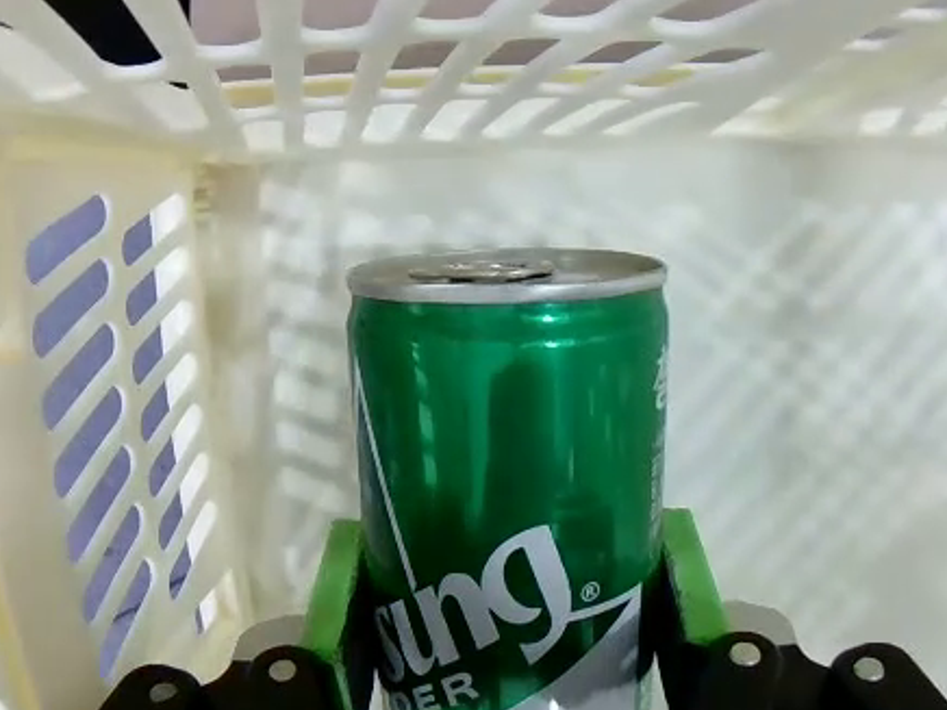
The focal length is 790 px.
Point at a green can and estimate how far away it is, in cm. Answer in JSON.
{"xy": [509, 368], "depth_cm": 10.6}
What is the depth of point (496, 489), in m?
0.109
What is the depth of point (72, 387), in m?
0.120
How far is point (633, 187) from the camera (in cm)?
16.5
